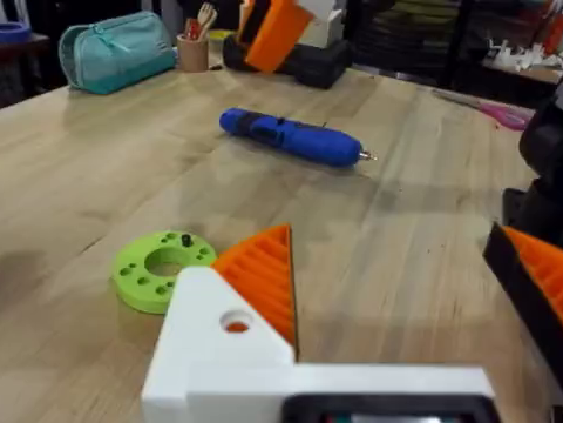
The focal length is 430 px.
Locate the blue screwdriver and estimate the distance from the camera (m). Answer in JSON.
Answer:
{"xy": [289, 132], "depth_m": 0.579}

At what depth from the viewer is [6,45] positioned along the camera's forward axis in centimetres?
120.4

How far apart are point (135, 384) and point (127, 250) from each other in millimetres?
123

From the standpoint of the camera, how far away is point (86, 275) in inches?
14.78

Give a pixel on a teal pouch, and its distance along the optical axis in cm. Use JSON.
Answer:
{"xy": [113, 53], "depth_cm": 70.1}

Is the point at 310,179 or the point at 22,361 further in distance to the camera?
the point at 310,179

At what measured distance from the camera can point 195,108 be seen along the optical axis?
69.7 cm

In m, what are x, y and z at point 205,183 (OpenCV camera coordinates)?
(-0.090, -0.033, 0.514)

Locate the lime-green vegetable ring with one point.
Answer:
[160, 269]

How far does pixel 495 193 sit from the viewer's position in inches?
21.85

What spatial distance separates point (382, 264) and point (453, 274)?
70mm

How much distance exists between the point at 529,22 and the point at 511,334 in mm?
1894

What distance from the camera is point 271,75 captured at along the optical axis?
862 millimetres

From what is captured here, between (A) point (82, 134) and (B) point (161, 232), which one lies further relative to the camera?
(A) point (82, 134)

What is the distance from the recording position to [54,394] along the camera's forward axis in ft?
0.94

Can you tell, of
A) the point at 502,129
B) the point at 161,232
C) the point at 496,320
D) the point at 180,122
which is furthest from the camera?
the point at 502,129

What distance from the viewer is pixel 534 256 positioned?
13.8 cm

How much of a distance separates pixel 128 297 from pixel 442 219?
35.1 cm

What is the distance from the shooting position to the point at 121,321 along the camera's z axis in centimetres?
33.9

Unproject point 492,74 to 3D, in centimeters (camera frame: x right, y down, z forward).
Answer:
(91.1, -59.0, 183.2)
